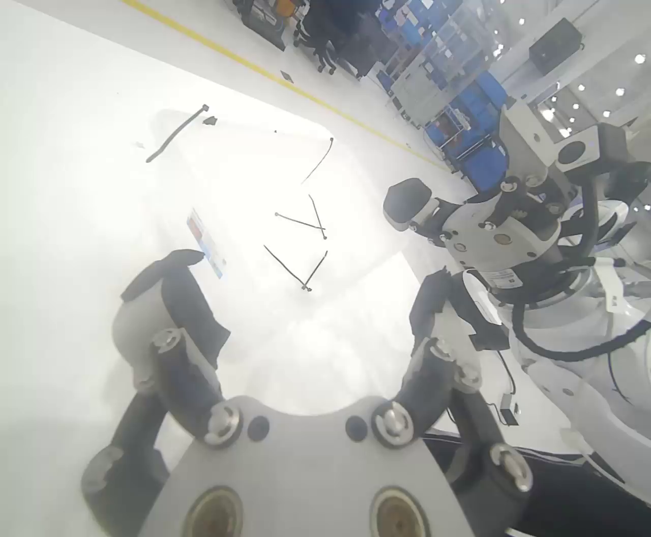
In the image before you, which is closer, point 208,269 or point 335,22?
point 208,269

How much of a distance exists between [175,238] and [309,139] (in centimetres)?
42.1

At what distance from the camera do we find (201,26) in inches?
67.09

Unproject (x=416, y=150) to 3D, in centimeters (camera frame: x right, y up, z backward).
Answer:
(185.6, 208.6, -408.7)

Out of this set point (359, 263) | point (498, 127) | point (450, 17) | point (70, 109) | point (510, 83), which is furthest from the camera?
point (510, 83)

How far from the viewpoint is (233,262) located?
0.272 m

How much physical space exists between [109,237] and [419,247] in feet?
9.101

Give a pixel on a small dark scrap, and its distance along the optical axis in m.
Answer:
[210, 121], 0.360 m

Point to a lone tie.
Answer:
[319,162]

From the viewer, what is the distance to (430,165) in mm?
4280

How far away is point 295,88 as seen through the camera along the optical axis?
2224mm

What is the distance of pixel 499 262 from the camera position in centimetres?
19.7

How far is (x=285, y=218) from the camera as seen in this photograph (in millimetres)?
363

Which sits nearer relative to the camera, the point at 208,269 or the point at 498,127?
the point at 498,127

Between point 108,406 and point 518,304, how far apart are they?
1.152 feet

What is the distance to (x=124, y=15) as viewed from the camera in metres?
1.296

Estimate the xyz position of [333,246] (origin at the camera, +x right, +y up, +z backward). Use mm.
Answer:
(36, 36, -404)

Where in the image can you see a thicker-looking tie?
(176,133)

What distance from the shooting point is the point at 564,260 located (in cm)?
18.4

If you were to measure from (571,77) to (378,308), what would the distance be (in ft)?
25.287
